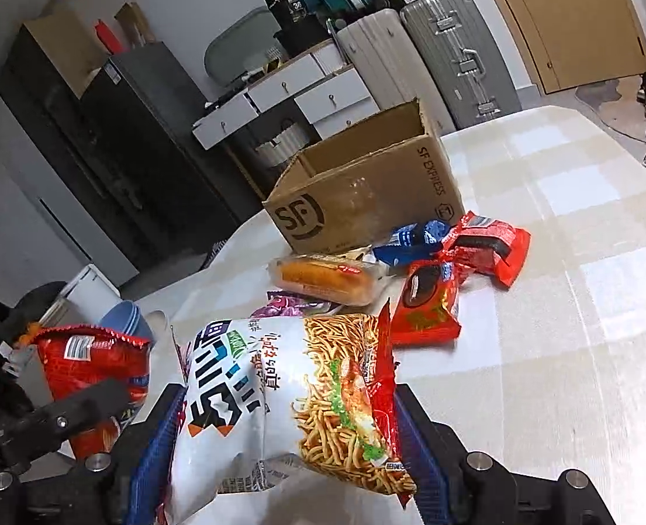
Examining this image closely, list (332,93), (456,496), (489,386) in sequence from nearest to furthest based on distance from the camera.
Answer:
(456,496) < (489,386) < (332,93)

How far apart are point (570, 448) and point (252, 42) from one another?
2.30m

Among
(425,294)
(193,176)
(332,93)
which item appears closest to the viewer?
(425,294)

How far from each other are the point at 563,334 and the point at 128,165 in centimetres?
257.7

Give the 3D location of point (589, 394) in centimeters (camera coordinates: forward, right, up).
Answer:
(15.9, 16.2, -7.1)

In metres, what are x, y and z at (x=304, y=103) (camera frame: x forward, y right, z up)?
(1.713, -0.079, 0.819)

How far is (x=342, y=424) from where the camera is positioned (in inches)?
3.60

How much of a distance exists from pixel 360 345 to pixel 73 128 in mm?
2893

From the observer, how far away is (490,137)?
48.2cm

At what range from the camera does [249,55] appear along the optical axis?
1909 mm

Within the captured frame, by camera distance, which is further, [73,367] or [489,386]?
[489,386]

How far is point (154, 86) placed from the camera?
73.22 inches

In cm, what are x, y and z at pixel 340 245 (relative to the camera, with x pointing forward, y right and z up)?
(40.1, 2.0, 1.9)

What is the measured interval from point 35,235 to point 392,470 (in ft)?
12.48

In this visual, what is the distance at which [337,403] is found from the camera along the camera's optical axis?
9.7 centimetres

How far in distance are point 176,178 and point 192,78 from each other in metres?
0.76

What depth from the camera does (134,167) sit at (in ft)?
7.12

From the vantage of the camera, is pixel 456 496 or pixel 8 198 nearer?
pixel 456 496

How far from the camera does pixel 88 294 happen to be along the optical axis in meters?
0.92

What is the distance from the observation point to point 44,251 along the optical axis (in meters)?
2.71

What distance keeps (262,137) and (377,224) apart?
1.79m

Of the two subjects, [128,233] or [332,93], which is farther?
[128,233]

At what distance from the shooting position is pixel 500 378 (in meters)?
0.20
